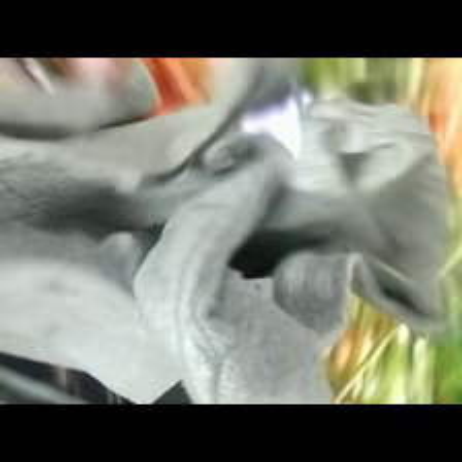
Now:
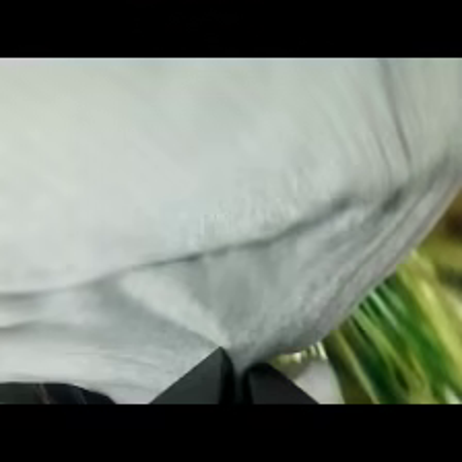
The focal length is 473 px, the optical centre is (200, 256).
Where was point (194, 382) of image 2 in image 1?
on the gripper
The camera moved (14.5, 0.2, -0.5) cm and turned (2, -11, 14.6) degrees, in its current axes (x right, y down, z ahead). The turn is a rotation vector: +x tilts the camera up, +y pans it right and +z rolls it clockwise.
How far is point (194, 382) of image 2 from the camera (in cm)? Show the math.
In image 1: it moves with the camera, so can't triangulate
Depth by eye ≈ 12.5 cm
